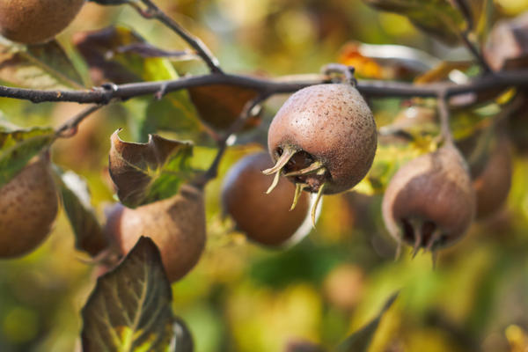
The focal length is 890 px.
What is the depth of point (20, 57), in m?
0.345
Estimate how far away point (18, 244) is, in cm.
33.7
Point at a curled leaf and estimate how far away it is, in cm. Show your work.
Pixel: (149, 168)
Edge pixels: (110, 175), (189, 162)
Apparent span = √((189 − 110)² + (175 − 162)²) = 80 px
Real span ≈ 2.8 cm
Distance = focal length × real span ÷ apparent span = 890 × 2.8 ÷ 80 = 31.1 cm
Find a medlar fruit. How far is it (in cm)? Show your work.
Pixel: (323, 139)
Edge pixels: (270, 190), (356, 90)
Apparent span = √((356 − 270)² + (190 − 90)²) = 132 px
Real span ≈ 4.2 cm
Distance = focal length × real span ÷ apparent span = 890 × 4.2 ÷ 132 = 28.3 cm
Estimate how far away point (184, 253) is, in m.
0.329
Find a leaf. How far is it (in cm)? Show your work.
Pixel: (135, 70)
Edge pixels: (91, 32), (193, 135)
Apparent span = √((193 − 91)² + (135 − 32)²) = 145 px
Real span ≈ 6.0 cm
Distance = focal length × real span ÷ apparent span = 890 × 6.0 ÷ 145 = 36.8 cm
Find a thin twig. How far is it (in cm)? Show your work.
Pixel: (225, 139)
Edge pixels: (199, 186), (260, 94)
Apparent span = √((260 − 199)² + (186 − 94)²) = 110 px
Real span ≈ 4.3 cm
Distance = focal length × real span ÷ apparent span = 890 × 4.3 ÷ 110 = 34.8 cm
